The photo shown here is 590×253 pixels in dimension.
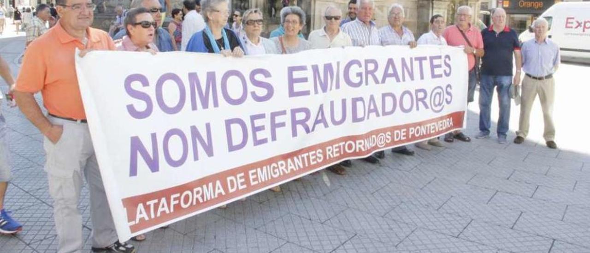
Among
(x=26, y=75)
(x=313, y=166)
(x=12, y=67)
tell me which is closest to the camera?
(x=26, y=75)

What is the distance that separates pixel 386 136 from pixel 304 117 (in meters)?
1.30

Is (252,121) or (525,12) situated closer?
(252,121)

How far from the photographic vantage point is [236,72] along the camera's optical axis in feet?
12.6

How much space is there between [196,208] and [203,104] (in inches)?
28.6

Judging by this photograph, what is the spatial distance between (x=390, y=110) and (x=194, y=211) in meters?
2.63

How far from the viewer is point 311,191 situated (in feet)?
15.3

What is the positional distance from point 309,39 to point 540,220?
9.34 feet

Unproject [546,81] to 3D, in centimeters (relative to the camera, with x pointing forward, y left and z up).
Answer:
(662, -328, 58)

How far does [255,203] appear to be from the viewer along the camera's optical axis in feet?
14.2

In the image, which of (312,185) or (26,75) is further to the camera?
(312,185)

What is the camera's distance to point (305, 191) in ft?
15.3

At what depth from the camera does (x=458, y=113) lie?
21.1 ft

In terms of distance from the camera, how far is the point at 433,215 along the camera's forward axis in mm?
4172

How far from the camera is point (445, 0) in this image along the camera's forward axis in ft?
52.3

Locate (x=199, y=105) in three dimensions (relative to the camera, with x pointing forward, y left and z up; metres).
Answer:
(3.54, 0.67, 0.15)

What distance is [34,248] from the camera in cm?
341

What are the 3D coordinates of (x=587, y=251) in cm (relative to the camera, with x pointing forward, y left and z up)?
(359, -207, -88)

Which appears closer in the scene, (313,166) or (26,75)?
(26,75)

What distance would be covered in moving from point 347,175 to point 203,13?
2161 millimetres

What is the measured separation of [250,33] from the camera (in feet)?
15.5

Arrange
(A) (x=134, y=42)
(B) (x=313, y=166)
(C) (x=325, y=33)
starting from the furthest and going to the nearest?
(C) (x=325, y=33) → (B) (x=313, y=166) → (A) (x=134, y=42)

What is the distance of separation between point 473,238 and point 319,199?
1329 mm
